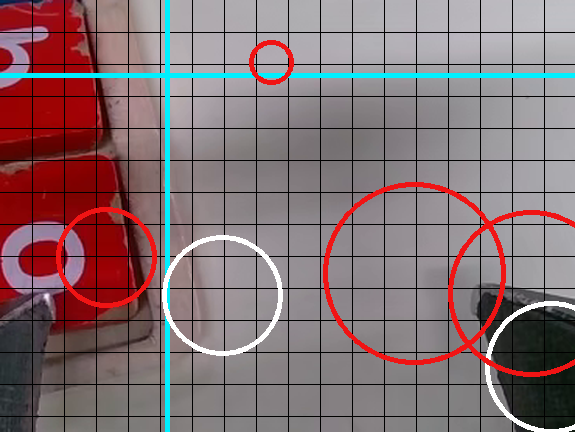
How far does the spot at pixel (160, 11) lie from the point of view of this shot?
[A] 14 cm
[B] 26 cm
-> A
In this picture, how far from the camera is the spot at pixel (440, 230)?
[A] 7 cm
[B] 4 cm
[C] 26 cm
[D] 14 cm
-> D
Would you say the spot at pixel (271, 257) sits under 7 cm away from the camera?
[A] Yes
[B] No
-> B
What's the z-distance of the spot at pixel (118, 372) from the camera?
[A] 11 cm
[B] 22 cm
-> A
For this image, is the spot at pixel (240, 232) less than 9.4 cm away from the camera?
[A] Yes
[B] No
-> B
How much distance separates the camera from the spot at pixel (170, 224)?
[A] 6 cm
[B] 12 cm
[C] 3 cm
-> B
